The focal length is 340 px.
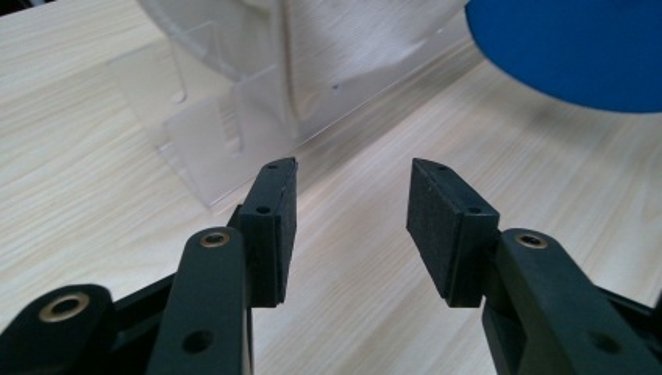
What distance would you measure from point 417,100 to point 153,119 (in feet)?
0.611

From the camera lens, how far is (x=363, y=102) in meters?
0.255

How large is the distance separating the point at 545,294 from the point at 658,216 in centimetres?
21.3

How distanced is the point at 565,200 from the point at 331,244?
14.6 cm

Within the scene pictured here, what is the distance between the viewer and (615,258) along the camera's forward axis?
18.2 cm

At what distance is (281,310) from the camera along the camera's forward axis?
16.6cm

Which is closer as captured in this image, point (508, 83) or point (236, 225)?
point (236, 225)

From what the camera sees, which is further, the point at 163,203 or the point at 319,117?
the point at 319,117

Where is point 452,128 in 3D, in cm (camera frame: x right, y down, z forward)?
(8.7, -4.2, 24.3)

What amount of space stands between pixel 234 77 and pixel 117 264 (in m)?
0.137

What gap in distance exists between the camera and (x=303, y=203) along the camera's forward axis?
0.668ft

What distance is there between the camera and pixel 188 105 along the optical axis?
0.221 metres

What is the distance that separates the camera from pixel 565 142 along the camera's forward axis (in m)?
0.235

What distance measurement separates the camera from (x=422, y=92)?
26.7 centimetres

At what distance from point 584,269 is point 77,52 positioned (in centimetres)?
41.6

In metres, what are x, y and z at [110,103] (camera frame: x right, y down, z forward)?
(-0.170, -0.064, 0.258)

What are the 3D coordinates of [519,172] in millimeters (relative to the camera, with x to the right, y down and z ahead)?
(122, -10, 219)

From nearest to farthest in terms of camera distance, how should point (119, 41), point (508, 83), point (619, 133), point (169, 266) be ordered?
point (169, 266)
point (619, 133)
point (508, 83)
point (119, 41)

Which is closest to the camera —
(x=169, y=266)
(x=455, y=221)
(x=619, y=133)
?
(x=455, y=221)

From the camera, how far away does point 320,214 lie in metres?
0.199

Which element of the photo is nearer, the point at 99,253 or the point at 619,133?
the point at 99,253

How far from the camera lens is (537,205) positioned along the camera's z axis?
0.203 meters

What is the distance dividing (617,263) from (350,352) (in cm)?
15.1
